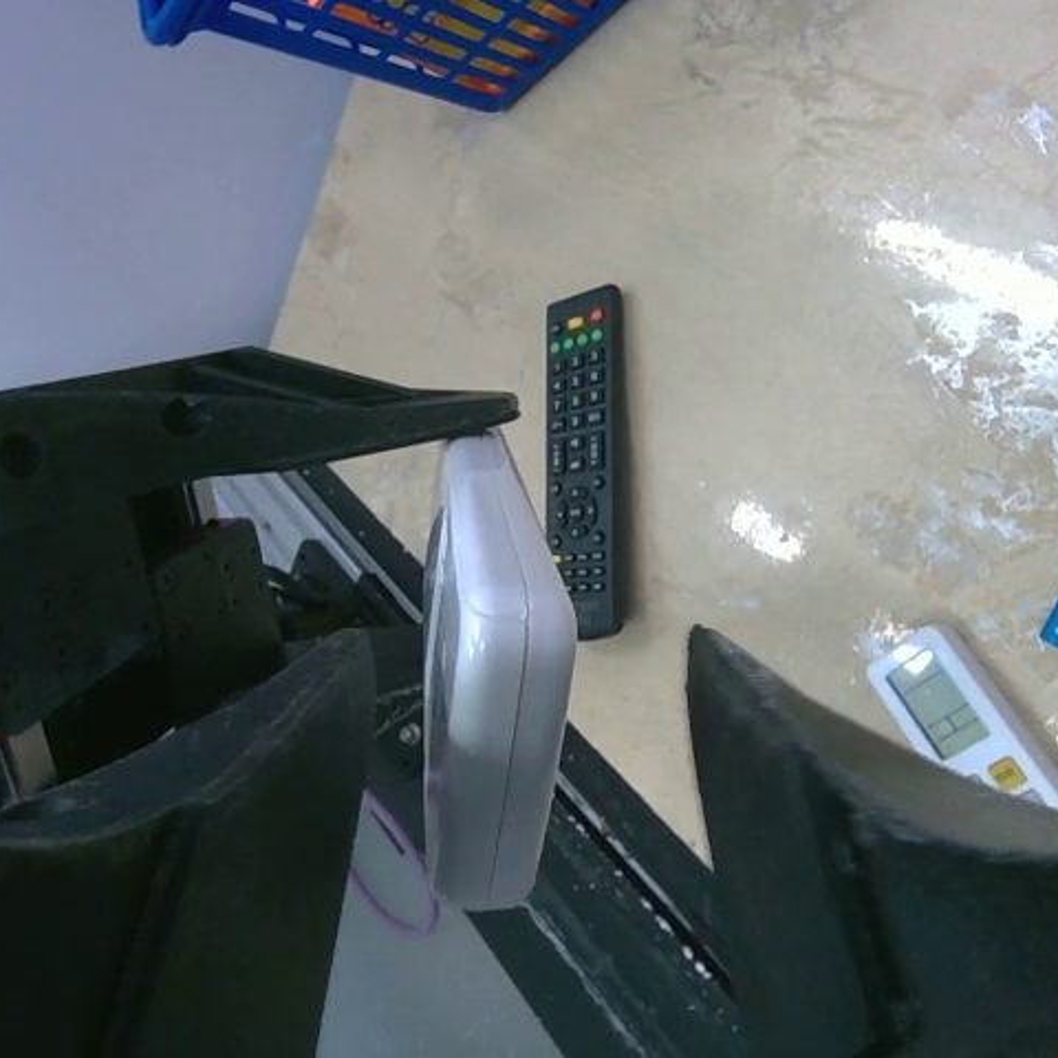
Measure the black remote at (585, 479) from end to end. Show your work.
True size ≈ 18.1 cm
Edge pixels: (585, 294), (585, 638)
Size in the image = 638 − 294 = 344 px
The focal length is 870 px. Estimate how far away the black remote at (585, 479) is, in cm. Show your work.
Depth = focal length × true size ÷ size in the image = 870 × 18.1 ÷ 344 = 45.8 cm
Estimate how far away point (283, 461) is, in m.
0.182
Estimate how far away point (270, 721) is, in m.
0.099
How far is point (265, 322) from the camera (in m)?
0.728
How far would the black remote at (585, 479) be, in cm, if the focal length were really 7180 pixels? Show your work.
Depth = focal length × true size ÷ size in the image = 7180 × 18.1 ÷ 344 = 377.8 cm
